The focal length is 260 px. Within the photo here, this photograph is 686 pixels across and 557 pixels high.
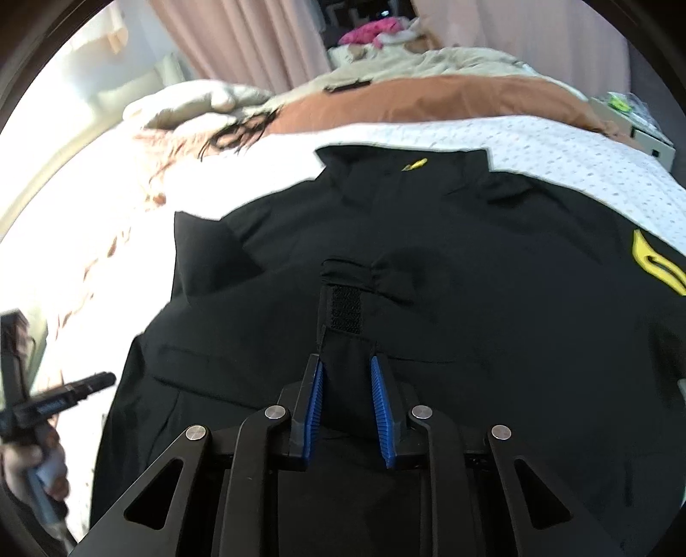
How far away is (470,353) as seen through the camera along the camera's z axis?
16.1 centimetres

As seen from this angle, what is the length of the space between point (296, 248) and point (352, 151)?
18.6 centimetres

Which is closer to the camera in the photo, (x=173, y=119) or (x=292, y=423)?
(x=292, y=423)

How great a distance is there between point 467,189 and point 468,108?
301mm

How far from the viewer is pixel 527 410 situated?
4.99 inches

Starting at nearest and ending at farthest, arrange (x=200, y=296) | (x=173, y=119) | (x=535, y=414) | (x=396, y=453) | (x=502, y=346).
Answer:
(x=396, y=453) < (x=535, y=414) < (x=502, y=346) < (x=200, y=296) < (x=173, y=119)

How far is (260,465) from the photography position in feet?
0.178

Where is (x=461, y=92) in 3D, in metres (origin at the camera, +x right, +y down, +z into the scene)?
(0.229, -0.408, 0.379)

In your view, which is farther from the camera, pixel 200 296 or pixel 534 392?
pixel 200 296

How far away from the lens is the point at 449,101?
1.283ft

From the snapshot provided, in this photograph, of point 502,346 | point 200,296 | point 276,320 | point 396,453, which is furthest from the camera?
point 200,296

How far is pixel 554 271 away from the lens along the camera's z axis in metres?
0.177

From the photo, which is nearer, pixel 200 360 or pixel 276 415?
pixel 276 415

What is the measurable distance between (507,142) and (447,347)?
1.299 ft

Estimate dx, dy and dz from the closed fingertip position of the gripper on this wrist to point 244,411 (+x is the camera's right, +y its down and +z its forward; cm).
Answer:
(-7.6, 4.9, 3.8)

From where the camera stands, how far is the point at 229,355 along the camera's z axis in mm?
186

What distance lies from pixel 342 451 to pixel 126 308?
0.461 metres

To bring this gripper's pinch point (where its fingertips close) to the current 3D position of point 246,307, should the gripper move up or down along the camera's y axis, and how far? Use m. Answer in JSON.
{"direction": "up", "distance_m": 0.027}

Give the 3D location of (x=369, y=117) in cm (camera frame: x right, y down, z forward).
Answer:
(4.5, -36.2, 44.8)

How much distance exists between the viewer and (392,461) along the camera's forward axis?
0.065m

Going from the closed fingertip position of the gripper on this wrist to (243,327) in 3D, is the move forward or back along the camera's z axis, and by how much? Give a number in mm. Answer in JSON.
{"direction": "forward", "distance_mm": 59}

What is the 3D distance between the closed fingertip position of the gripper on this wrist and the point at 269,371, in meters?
0.071

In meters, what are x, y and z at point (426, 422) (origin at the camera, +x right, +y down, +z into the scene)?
(0.025, 0.040, 0.073)

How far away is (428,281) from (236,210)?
324 millimetres

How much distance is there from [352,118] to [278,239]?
35.2cm

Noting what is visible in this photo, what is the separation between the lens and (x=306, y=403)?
8.5 cm

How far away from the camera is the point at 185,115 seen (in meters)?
0.614
